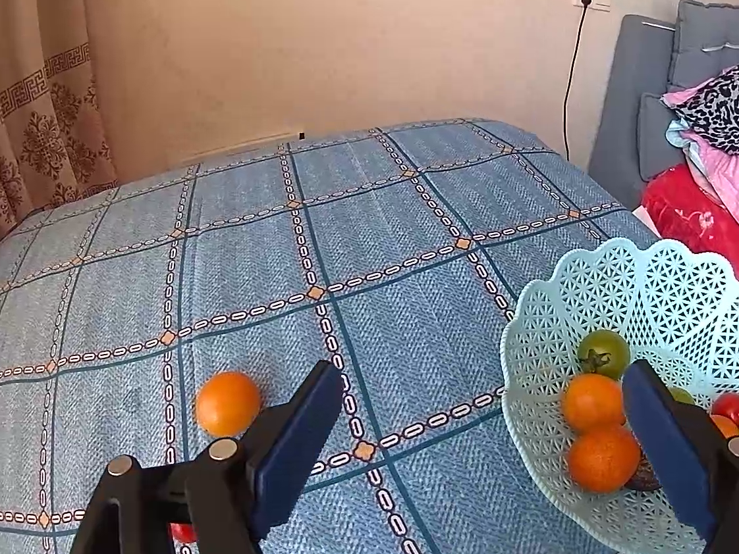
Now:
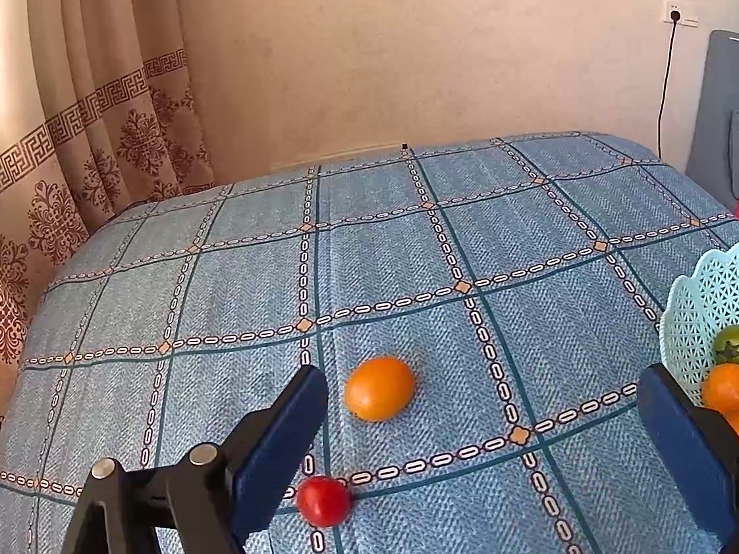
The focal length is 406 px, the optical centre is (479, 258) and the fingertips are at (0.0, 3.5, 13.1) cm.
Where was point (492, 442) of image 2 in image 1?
[337, 458]
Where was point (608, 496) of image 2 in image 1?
[457, 515]
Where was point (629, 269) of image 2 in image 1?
[492, 268]
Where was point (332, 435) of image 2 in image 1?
[191, 451]
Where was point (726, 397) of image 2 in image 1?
[586, 411]
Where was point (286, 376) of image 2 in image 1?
[152, 392]
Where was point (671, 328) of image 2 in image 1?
[521, 337]
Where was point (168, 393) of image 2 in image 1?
[55, 412]
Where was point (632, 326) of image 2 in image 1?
[490, 330]
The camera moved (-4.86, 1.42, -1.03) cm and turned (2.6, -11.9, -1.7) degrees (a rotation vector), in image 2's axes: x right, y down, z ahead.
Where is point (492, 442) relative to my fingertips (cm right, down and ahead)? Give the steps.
Match in image 1: (337, 458)
Lens distortion: too large to triangulate
Depth ≈ 21.7 cm
Right of the camera ≈ 0.8 cm
Down from the camera ≈ 10.6 cm
From the fingertips = (right, down, depth) − fingertips = (0.8, 10.6, 21.7) − (0.0, 3.5, 13.1) = (0.8, 7.1, 8.6) cm
If I closed now, would that point be between the fingertips? no
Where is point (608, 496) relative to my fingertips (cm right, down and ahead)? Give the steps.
Match in image 1: (457, 515)
Lens distortion: too large to triangulate
Depth ≈ 18.6 cm
Right of the camera ≈ 7.1 cm
Down from the camera ≈ 13.0 cm
From the fingertips = (right, down, depth) − fingertips = (7.1, 13.0, 18.6) − (0.0, 3.5, 13.1) = (7.1, 9.5, 5.5) cm
If I closed now, would that point be between the fingertips? no
